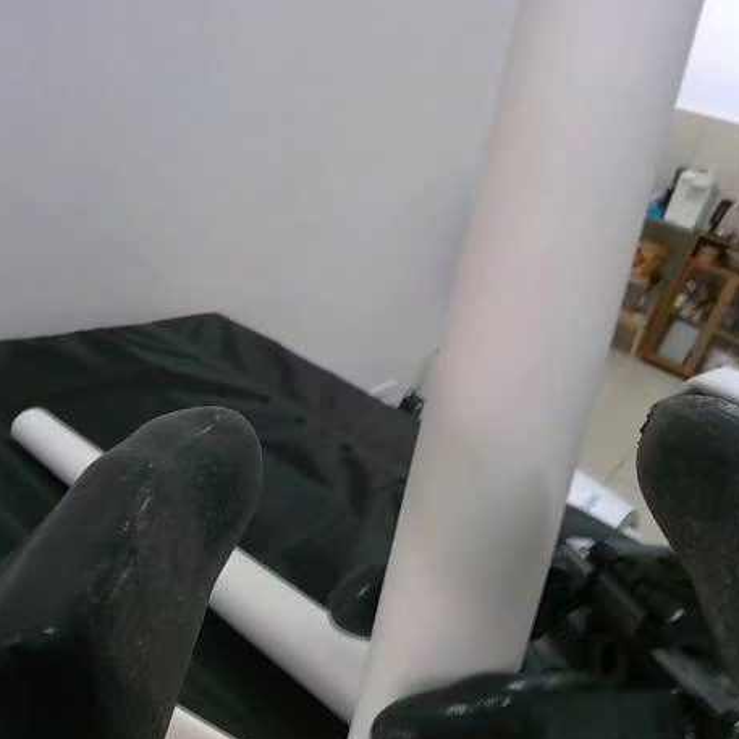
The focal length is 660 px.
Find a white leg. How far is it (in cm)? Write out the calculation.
Pixel: (595, 60)
Endpoints: (441, 361), (591, 400)
Size in pixels = sqrt((591 - 441)**2 + (400 - 361)**2) = 155 px
True size ~ 3.1 cm
Depth = focal length * true size / size in pixels = 660 * 3.1 / 155 = 13.2 cm
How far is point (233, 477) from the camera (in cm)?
9.1
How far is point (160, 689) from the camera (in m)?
0.067
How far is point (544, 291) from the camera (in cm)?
12.3
